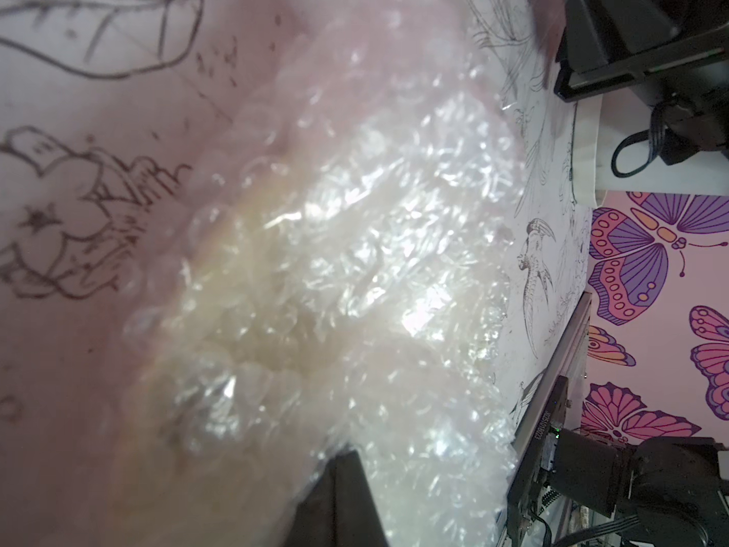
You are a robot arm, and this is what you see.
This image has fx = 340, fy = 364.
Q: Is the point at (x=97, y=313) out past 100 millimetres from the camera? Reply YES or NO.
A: NO
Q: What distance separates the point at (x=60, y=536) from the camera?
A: 6.2 centimetres
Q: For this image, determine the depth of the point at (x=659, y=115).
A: 22.8 centimetres
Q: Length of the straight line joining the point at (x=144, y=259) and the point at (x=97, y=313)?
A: 1.2 centimetres
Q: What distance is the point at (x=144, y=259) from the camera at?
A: 6.5 centimetres
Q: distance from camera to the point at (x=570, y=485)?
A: 37.8 centimetres
